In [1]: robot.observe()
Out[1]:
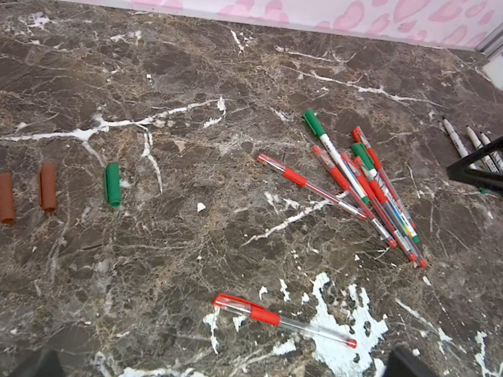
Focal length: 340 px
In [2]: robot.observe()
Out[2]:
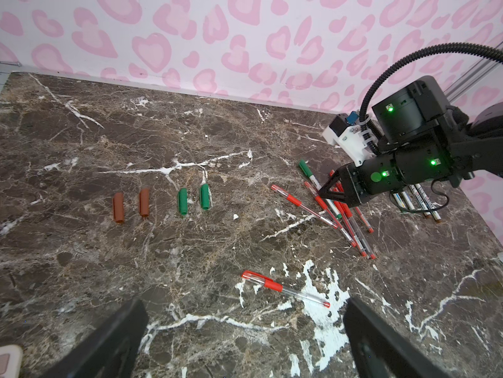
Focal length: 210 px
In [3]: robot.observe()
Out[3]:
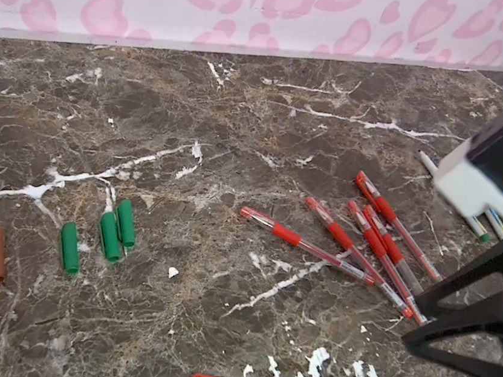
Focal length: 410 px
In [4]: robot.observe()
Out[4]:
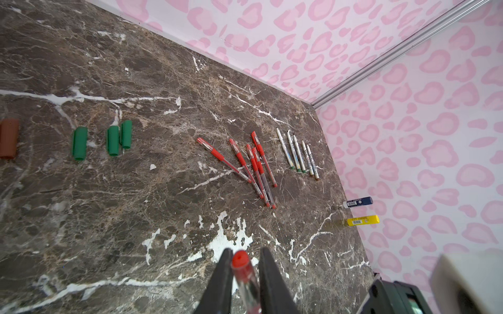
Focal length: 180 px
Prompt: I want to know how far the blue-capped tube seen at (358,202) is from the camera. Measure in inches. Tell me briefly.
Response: The blue-capped tube seen at (358,202) sits about 25.9 inches away.

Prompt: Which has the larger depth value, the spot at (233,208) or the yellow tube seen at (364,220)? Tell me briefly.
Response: I think the yellow tube seen at (364,220).

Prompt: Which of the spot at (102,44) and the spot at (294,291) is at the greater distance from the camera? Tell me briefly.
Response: The spot at (294,291) is the more distant one.

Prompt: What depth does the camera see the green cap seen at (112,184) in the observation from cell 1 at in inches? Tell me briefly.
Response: About 12.7 inches.

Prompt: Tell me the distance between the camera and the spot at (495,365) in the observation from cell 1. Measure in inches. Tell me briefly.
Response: 16.6 inches or so.

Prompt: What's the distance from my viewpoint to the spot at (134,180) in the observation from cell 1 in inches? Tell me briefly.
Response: I'd say 13.5 inches.

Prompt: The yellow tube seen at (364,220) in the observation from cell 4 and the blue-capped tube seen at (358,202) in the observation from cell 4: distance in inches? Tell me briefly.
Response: 2.3 inches

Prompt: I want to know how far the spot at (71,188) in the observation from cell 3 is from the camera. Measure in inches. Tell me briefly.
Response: 14.3 inches from the camera.

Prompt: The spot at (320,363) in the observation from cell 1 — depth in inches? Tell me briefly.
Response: 13.3 inches.

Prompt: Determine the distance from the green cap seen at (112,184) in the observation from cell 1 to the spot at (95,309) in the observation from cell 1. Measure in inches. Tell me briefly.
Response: Around 4.2 inches, point to point.

